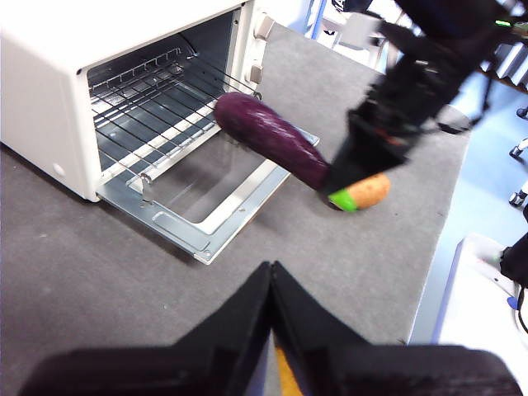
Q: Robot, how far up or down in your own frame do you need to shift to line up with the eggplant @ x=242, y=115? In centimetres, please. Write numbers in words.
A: Up by two centimetres
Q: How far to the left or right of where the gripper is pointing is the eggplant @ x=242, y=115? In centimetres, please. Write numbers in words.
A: Left by three centimetres
